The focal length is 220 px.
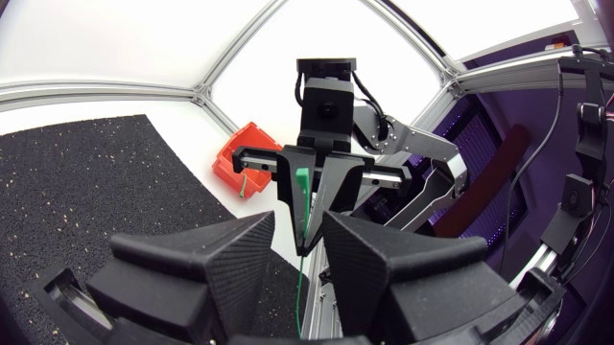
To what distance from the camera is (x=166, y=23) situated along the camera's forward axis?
1.383ft

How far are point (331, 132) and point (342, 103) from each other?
2.9cm

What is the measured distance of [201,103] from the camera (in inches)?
31.32

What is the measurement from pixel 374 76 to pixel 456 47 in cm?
33.1

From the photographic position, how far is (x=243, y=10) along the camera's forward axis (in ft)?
2.06

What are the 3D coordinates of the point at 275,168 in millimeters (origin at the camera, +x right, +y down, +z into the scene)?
(-20, 11, 195)

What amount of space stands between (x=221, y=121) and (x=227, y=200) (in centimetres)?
41.1

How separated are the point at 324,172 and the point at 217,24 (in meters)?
0.69

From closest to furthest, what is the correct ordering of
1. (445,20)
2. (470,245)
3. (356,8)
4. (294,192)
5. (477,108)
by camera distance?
(470,245)
(294,192)
(445,20)
(356,8)
(477,108)

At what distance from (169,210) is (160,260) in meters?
0.37

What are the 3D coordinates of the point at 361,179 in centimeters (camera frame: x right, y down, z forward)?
(5.1, 1.9, 16.9)

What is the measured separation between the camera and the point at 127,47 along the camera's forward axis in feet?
1.20

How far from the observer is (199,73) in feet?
2.42

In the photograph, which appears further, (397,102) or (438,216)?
(438,216)

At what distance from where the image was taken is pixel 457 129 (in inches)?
83.59

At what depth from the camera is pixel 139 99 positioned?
0.50 meters

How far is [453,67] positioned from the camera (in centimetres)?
60.9

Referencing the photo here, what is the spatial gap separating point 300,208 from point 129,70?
0.61 m

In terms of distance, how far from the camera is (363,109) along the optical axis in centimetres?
24.1

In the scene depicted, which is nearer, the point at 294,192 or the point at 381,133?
the point at 294,192

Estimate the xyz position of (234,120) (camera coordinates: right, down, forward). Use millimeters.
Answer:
(-252, -143, 833)

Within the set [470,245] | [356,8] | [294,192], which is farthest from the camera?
[356,8]
